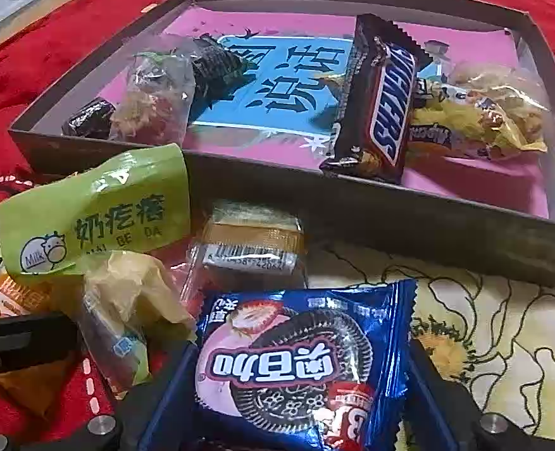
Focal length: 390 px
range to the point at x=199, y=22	30.7 centimeters
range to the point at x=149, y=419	7.6 centimeters
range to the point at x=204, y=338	11.3 centimeters
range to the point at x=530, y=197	14.7 centimeters
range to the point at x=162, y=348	12.5 centimeters
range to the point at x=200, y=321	12.0 centimeters
